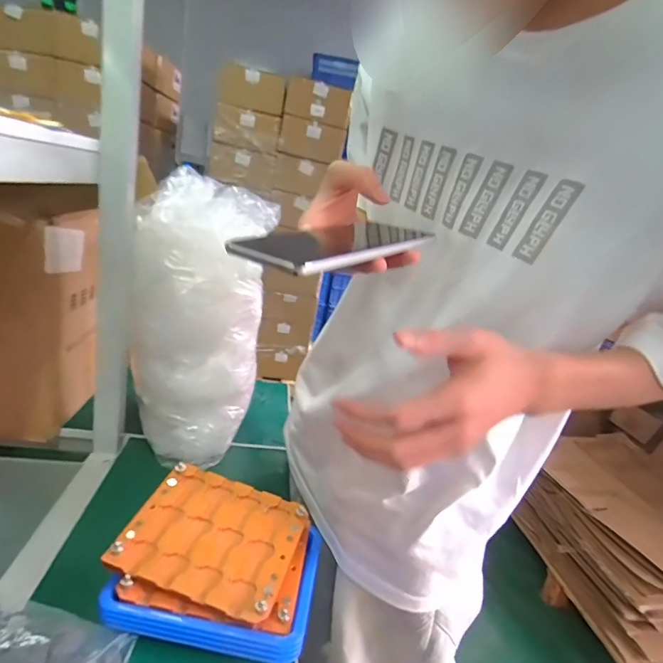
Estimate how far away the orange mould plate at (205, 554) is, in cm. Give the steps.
Edges: (137, 511), (287, 573)
Actual size ~ 19.1 cm
Size in pixels = sqrt((287 - 137)**2 + (573 - 511)**2) = 162 px
Focal length ~ 430 px
Depth = focal length * actual size / size in pixels = 430 * 19.1 / 162 = 50.7 cm
